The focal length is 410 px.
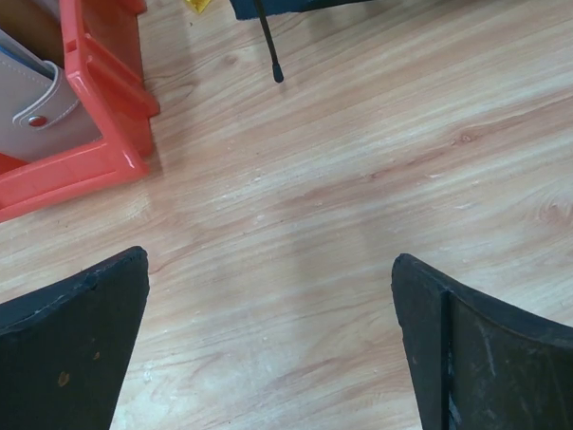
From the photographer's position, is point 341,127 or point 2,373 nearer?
point 2,373

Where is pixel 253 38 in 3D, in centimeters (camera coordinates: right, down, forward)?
(-2.2, -12.0, 27.4)

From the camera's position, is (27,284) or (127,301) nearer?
(127,301)

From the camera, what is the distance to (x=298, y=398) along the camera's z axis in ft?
0.720

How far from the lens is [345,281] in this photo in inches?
8.88

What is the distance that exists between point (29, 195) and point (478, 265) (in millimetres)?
265

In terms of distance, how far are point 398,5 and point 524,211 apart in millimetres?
145

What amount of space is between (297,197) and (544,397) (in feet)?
0.614

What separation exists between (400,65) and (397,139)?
4.6 cm

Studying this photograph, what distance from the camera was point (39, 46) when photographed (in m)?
0.239

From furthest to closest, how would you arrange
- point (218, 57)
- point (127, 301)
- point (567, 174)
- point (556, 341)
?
1. point (218, 57)
2. point (567, 174)
3. point (127, 301)
4. point (556, 341)

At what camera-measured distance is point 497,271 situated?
0.207 meters

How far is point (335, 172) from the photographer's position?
23.9 centimetres

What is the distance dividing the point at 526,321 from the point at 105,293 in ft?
0.342

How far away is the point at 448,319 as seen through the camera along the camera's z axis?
9.7 cm

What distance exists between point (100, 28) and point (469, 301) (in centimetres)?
25.0

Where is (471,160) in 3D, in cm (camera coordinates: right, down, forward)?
(10.0, -2.9, 22.1)

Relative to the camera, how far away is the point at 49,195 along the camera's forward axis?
0.821 feet

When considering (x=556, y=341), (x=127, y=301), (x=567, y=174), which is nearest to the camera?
(x=556, y=341)

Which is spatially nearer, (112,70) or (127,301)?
(127,301)

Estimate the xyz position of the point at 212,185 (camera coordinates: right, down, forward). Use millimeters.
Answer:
(-47, -19, 259)

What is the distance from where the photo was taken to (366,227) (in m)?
0.228

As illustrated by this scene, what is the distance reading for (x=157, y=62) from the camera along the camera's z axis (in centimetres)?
29.1
